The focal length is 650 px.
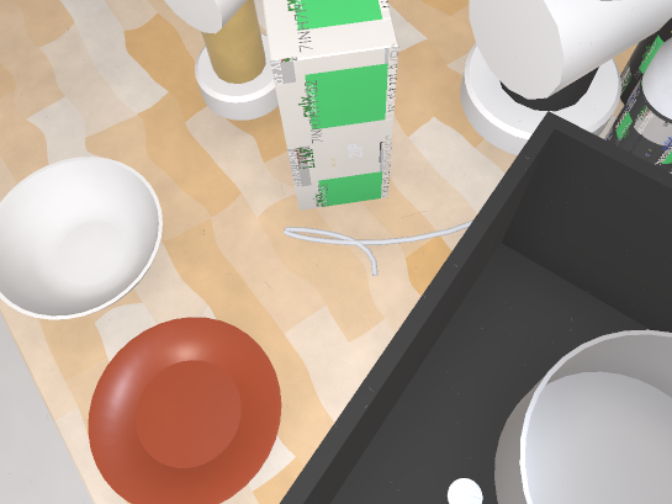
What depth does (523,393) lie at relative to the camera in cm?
49.0

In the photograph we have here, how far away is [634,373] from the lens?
1.573ft

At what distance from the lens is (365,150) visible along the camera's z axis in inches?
19.23

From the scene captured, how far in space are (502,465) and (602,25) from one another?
1.016ft

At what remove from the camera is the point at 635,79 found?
0.557 meters

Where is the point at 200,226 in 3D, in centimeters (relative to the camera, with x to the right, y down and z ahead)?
(-11.7, -2.2, 55.9)

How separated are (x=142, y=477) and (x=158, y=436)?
30mm

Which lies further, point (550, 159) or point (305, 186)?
point (305, 186)

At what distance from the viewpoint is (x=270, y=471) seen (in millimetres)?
478

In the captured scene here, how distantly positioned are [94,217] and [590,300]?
16.49 inches

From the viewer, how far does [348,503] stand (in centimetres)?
46.4

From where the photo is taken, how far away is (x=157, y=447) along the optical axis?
0.484m

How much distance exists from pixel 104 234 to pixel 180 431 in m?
0.183

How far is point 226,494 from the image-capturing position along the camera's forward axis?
45.9 cm

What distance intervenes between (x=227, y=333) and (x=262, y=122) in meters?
0.206

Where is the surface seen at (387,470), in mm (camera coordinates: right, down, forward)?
(37, 157, 472)

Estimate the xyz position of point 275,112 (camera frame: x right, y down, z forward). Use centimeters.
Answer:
(-5.6, -13.0, 60.3)

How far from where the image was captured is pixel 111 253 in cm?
54.8

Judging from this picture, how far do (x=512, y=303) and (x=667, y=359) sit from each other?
12.0 centimetres
